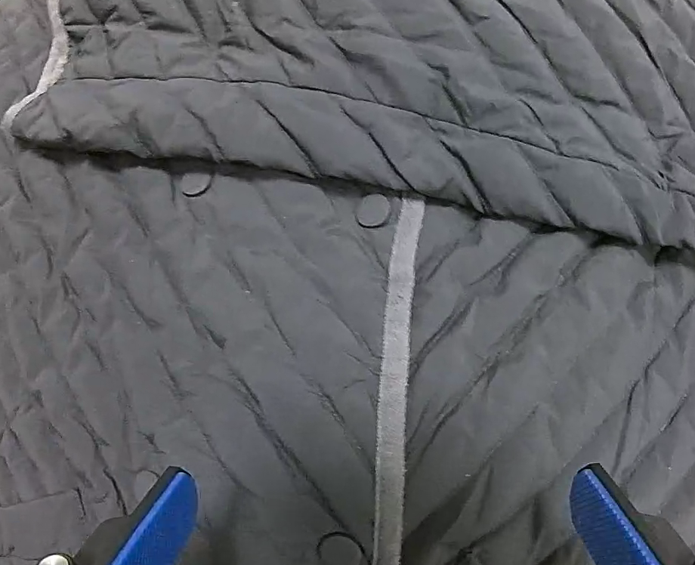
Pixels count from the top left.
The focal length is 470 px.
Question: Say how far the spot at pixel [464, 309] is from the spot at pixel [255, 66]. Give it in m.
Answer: About 0.144 meters.

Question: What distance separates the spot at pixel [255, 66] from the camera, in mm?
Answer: About 197 millimeters.

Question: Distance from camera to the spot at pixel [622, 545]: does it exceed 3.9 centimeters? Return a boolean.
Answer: True

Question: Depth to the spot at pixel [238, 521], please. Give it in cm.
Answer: About 15.8 centimeters.

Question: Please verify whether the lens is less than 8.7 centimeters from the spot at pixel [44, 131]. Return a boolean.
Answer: False

